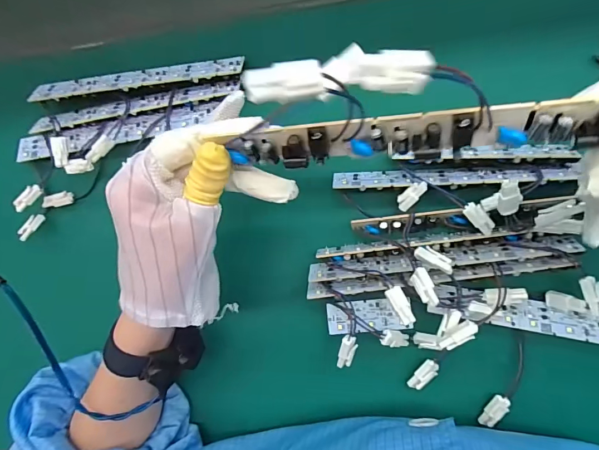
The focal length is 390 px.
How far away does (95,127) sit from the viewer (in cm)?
34.4

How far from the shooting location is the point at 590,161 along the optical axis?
6.81 inches

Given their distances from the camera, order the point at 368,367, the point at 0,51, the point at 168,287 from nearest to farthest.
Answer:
the point at 168,287, the point at 368,367, the point at 0,51

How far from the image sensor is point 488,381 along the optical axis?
0.978 feet

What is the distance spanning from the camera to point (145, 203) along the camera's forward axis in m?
0.205

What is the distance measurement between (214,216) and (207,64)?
172 millimetres

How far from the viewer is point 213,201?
20.8cm

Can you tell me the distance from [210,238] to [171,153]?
0.049m

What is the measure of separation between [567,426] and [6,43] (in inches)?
27.56

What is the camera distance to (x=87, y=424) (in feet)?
0.957

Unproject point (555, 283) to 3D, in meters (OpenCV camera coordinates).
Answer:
(0.186, 0.042, 0.283)

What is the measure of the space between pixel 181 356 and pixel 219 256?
0.086m

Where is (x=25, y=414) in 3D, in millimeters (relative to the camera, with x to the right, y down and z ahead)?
(-202, 140, 286)

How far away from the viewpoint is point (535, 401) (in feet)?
0.960

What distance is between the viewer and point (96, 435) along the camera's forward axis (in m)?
0.290

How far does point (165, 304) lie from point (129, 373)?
0.249 ft

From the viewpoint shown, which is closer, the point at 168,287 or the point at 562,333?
the point at 168,287

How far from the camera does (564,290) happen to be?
27.9 cm

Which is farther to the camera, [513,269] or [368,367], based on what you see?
[368,367]

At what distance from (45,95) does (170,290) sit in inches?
9.33

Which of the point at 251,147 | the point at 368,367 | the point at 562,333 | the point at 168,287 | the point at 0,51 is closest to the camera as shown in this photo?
the point at 251,147

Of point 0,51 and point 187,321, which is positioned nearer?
point 187,321

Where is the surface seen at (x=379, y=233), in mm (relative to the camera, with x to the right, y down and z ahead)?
(63, 6, 306)
